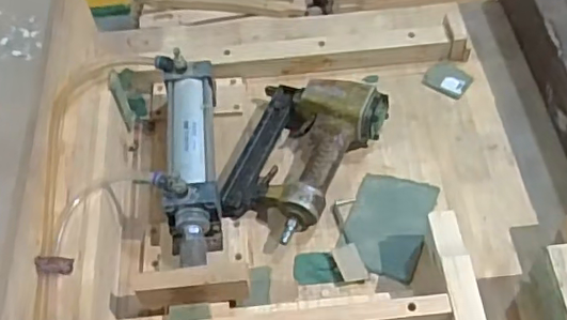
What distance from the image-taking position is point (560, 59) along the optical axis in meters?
0.775

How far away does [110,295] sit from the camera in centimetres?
66.0

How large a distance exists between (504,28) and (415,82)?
0.567 ft

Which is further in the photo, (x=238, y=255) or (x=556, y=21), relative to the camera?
(x=556, y=21)

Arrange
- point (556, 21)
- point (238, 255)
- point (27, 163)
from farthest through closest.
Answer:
point (556, 21) > point (238, 255) > point (27, 163)

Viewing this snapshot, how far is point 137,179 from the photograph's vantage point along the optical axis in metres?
0.777

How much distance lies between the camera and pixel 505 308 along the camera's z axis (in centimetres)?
65.9

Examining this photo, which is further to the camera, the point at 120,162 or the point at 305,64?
the point at 305,64

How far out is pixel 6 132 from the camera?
0.625 metres

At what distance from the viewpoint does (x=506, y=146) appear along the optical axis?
0.796m

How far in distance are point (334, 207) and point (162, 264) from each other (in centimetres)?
21.8

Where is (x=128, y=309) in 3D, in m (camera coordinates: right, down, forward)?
(-0.174, 0.169, 0.674)

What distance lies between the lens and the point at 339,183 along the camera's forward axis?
770 mm

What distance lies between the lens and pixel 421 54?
876 millimetres

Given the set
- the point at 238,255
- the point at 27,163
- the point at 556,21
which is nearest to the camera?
the point at 27,163

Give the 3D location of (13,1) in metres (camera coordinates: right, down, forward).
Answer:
(-0.327, -0.190, 0.756)

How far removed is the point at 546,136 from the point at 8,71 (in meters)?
0.658

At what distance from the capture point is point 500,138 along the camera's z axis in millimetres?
802

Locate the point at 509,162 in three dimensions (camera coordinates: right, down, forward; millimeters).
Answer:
(291, 4, 782)

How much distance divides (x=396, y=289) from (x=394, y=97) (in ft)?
0.944

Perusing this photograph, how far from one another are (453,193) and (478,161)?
2.51 inches

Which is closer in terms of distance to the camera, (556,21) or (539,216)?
(539,216)

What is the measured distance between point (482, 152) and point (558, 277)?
9.32 inches
